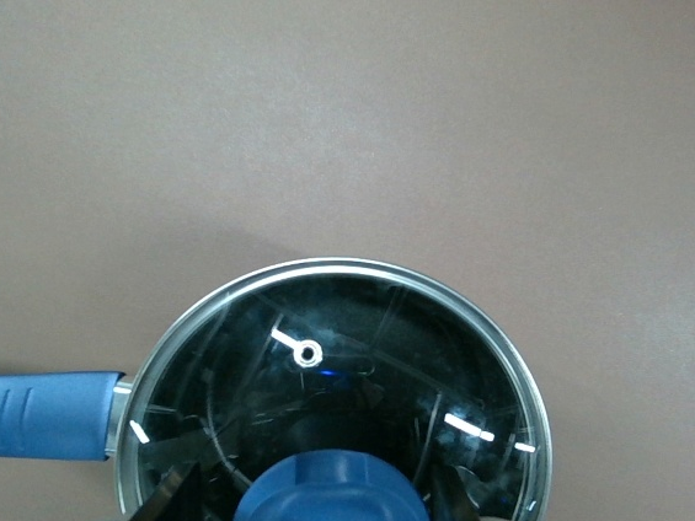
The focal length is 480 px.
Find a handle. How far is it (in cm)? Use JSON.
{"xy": [27, 417], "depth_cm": 18.2}
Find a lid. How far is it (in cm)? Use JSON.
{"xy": [329, 353], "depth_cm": 17.3}
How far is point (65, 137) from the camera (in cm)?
24.7
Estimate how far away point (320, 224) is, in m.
0.26
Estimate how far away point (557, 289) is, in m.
0.26
